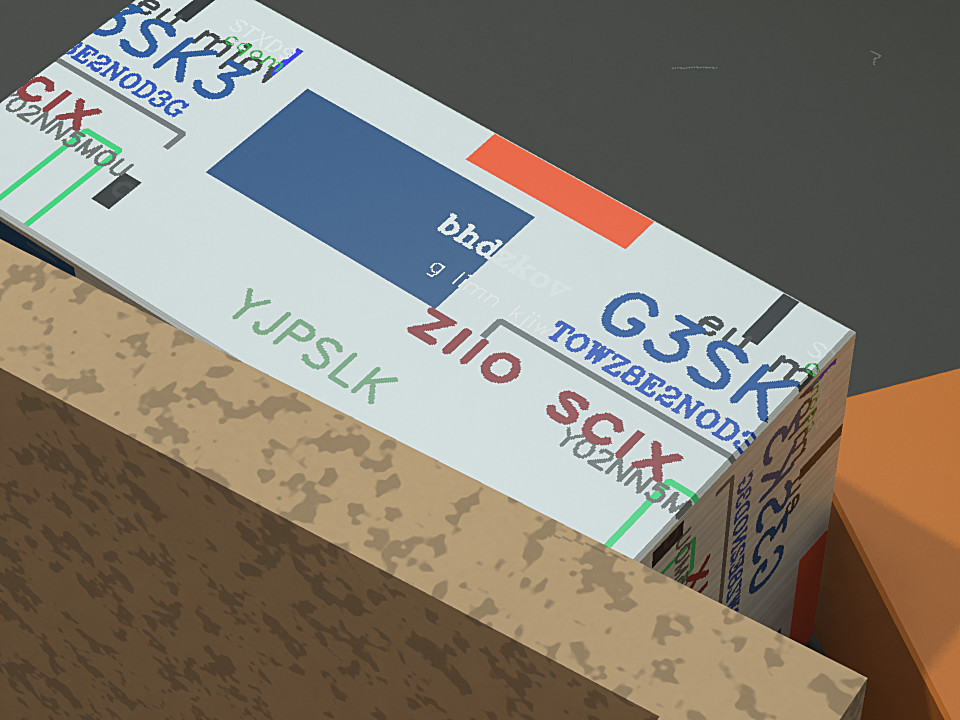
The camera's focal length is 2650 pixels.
What is the distance between the camera and the surface at (205, 457)?
24.1 centimeters
Estimate, in the real 3D scene, the distance from the surface at (151, 550) to the surface at (205, 457).
1.9 centimeters
which of the surface at (710, 5) and the surface at (151, 550) does the camera see from farther away
The surface at (710, 5)
